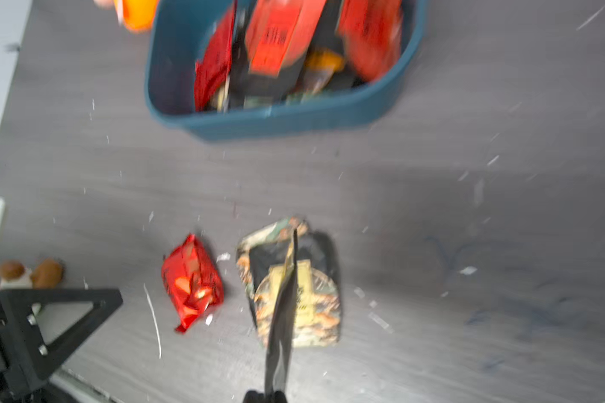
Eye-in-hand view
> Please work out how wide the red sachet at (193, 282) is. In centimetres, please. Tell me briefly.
Around 5.1 cm, I'd say.
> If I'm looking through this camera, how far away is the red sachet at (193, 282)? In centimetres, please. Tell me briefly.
Depth: 27.0 cm.
